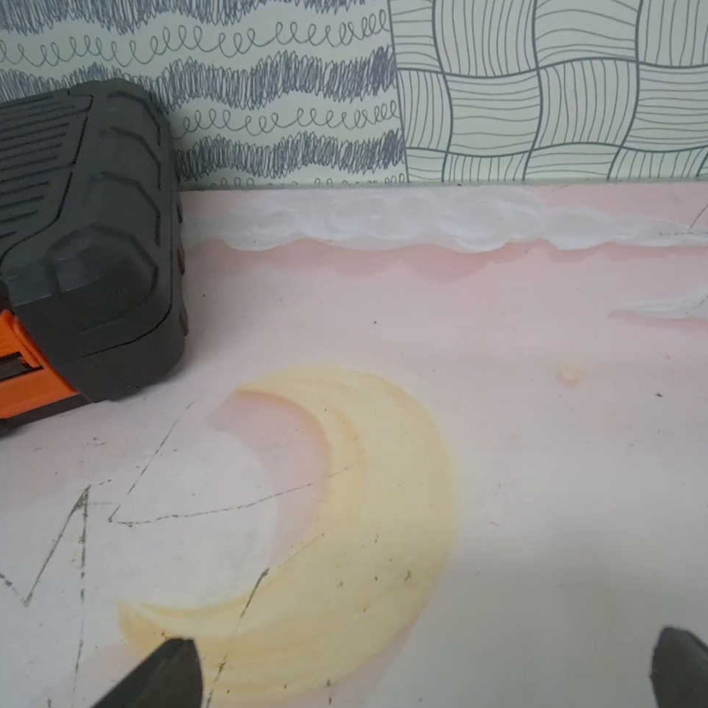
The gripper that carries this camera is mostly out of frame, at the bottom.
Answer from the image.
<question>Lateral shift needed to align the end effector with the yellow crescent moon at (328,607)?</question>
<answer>With respect to the gripper tips, the lateral displacement of the yellow crescent moon is 37 millimeters to the left.</answer>
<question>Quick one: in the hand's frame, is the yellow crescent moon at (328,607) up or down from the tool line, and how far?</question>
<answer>The TCP, moving up or down in the tool frame to center on the yellow crescent moon at (328,607), needs to go 69 millimeters down.</answer>
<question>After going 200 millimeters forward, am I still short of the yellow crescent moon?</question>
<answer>nope</answer>
